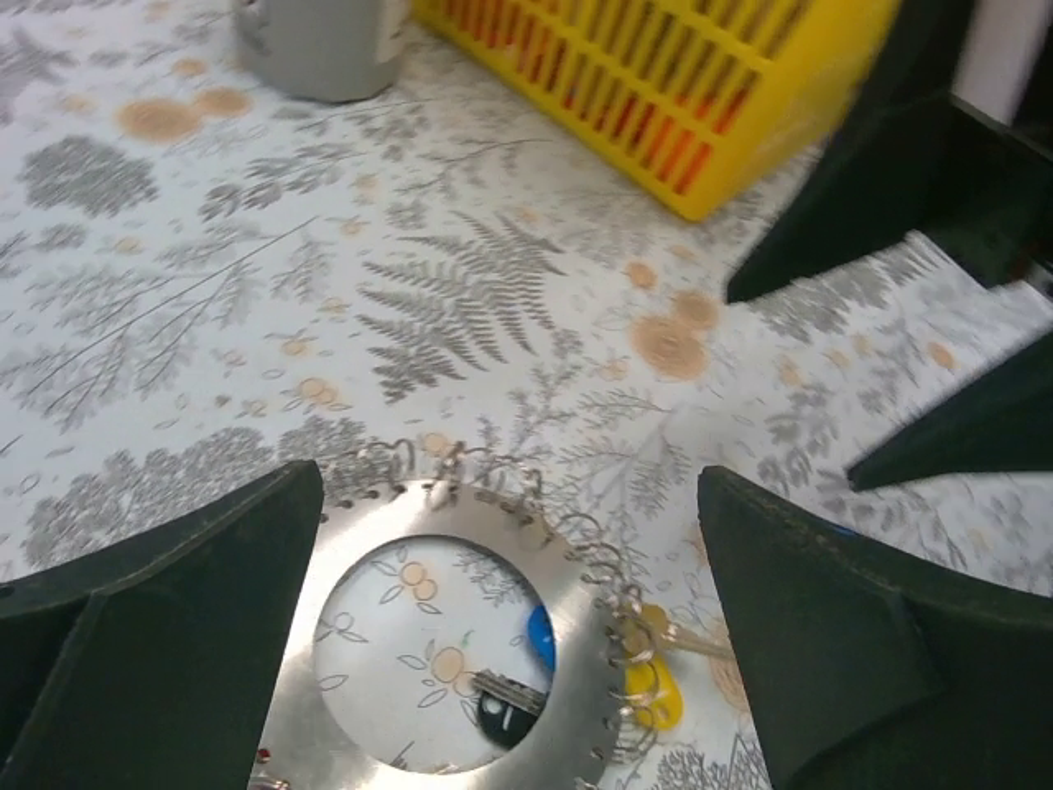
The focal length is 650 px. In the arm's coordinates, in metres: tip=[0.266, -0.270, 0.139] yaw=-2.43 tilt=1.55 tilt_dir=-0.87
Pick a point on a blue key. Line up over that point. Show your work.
Blue key: pixel (538, 629)
Going straight down, the gripper lands at: (420, 641)
Error right in the image ≈ 0.044 m
Error up in the image ≈ 0.007 m
Image right, in the arm's axes = (cos(yaw), sin(yaw)) = (cos(-2.43), sin(-2.43)) = (-0.757, -0.653)
Image up, in the arm's axes = (-sin(yaw), cos(yaw)) = (0.653, -0.757)
Move = error right * image right + error up * image up = 0.044 * (-0.757, -0.653) + 0.007 * (0.653, -0.757) = (-0.029, -0.034) m
Target = tip + move = (0.266, -0.270) + (-0.029, -0.034) = (0.237, -0.304) m
Distance to move = sqrt((-0.029)^2 + (-0.034)^2) = 0.045 m
Lined up before moving (within 0.02 m)? 0.045 >= 0.02, so no
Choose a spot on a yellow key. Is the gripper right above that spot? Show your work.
Yellow key: pixel (663, 711)
Going straight down, the gripper lands at: (420, 641)
Error right in the image ≈ 0.095 m
Error up in the image ≈ -0.019 m
Image right, in the arm's axes = (cos(yaw), sin(yaw)) = (cos(-2.43), sin(-2.43)) = (-0.757, -0.653)
Image up, in the arm's axes = (-sin(yaw), cos(yaw)) = (0.653, -0.757)
Move = error right * image right + error up * image up = 0.095 * (-0.757, -0.653) + (-0.019) * (0.653, -0.757) = (-0.084, -0.048) m
Target = tip + move = (0.266, -0.270) + (-0.084, -0.048) = (0.182, -0.318) m
Distance to move = sqrt((-0.084)^2 + (-0.048)^2) = 0.097 m
Lined up (within 0.02 m)? 0.097 >= 0.02, so no
